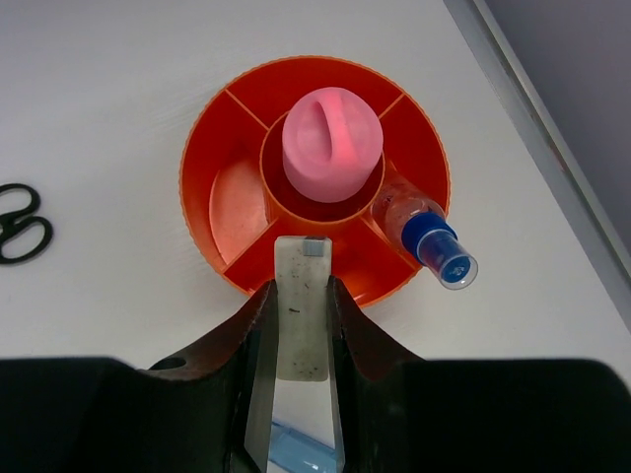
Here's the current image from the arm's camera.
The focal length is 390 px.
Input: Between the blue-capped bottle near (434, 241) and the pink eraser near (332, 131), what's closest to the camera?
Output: pink eraser
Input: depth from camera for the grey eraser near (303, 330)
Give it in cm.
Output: 14.3
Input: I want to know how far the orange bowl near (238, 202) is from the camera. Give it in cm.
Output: 27.5
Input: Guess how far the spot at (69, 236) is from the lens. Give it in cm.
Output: 28.3
